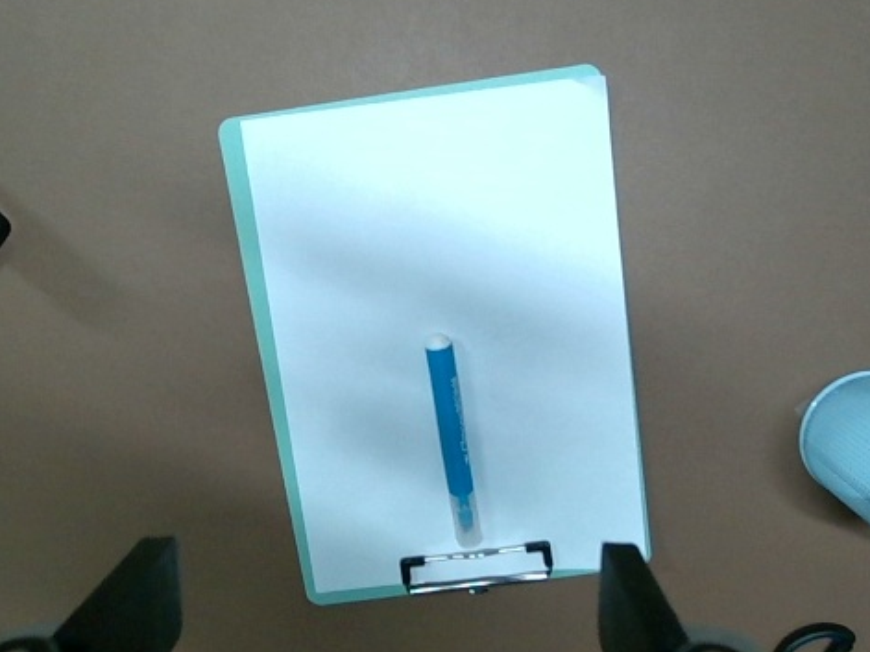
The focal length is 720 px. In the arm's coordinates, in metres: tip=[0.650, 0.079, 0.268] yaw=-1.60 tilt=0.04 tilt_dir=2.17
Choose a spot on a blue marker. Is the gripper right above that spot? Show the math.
Blue marker: pixel (442, 361)
Spot straight below the gripper: (434, 341)
Gap right in the picture ≈ 0.004 m
Gap up in the picture ≈ -0.011 m
Picture right, in the arm's axes = (cos(yaw), sin(yaw)) = (cos(-1.60), sin(-1.60)) = (-0.029, -1.000)
Picture up, in the arm's axes = (-sin(yaw), cos(yaw)) = (1.000, -0.029)
Move = gap right * picture right + gap up * picture up = 0.004 * (-0.029, -1.000) + (-0.011) * (1.000, -0.029) = (-0.011, -0.004) m
Goal = tip + move = (0.650, 0.079) + (-0.011, -0.004) = (0.639, 0.075) m
Distance to move = sqrt((-0.011)^2 + (-0.004)^2) = 0.012 m
Lined up (within 0.02 m)? 0.012 < 0.02, so yes
